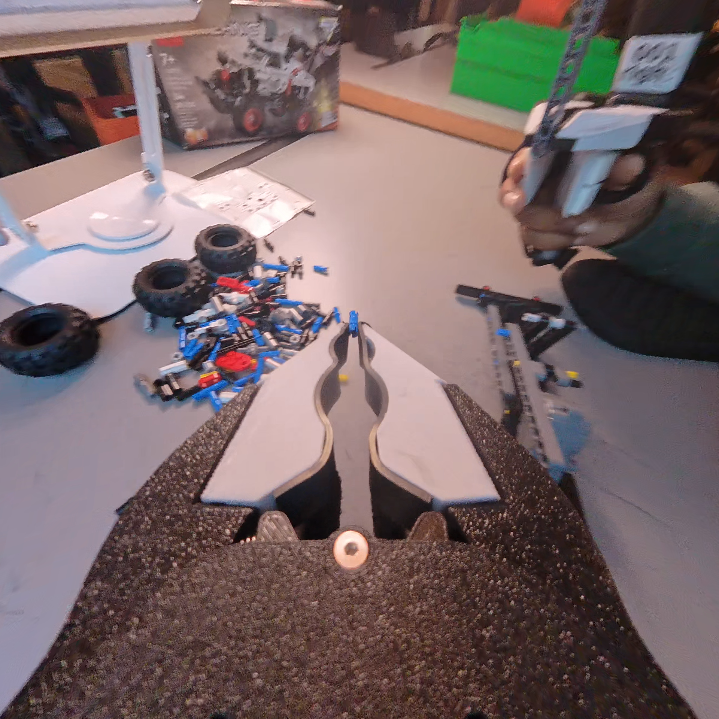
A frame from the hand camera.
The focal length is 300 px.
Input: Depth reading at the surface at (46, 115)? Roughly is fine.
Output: approximately 1.60 meters
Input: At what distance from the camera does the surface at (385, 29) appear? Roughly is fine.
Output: approximately 0.78 meters
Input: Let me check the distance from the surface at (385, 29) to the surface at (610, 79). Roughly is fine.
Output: approximately 0.58 meters
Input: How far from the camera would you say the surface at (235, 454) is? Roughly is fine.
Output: approximately 0.07 meters
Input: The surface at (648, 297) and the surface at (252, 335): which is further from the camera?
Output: the surface at (648, 297)
